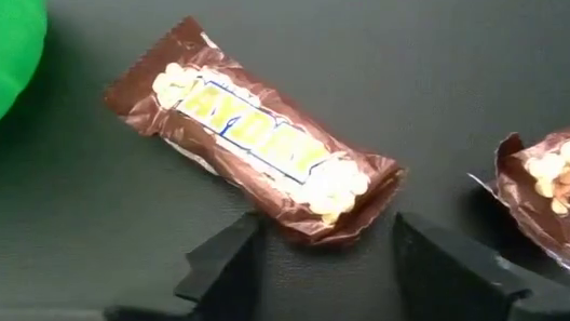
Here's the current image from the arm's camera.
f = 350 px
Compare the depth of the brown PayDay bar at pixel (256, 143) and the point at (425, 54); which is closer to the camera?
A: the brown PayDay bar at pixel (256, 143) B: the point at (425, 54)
A
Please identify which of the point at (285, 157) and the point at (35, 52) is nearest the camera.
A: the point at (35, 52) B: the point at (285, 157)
B
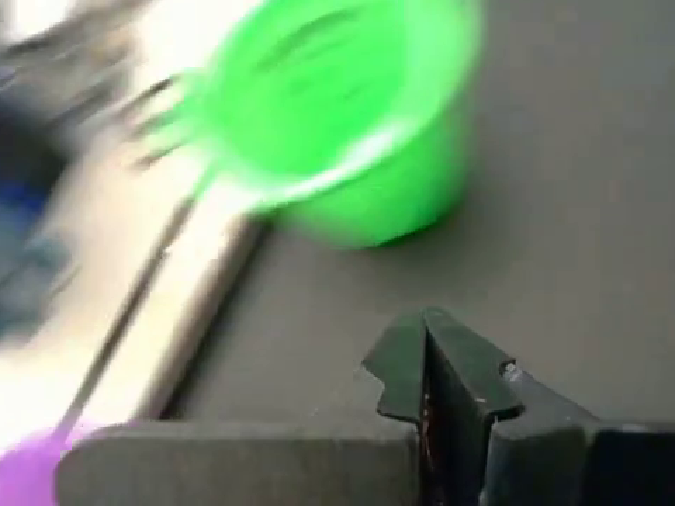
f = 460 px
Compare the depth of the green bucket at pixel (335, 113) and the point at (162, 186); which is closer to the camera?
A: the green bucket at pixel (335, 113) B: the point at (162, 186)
A
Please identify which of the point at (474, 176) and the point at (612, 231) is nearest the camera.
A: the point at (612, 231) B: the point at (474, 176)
A
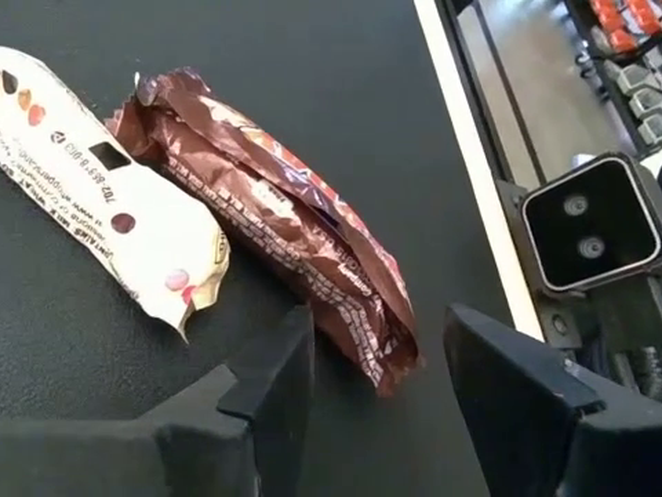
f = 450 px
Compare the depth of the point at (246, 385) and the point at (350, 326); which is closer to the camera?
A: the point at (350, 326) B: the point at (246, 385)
B
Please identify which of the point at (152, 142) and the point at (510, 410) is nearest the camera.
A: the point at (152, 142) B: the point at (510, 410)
B
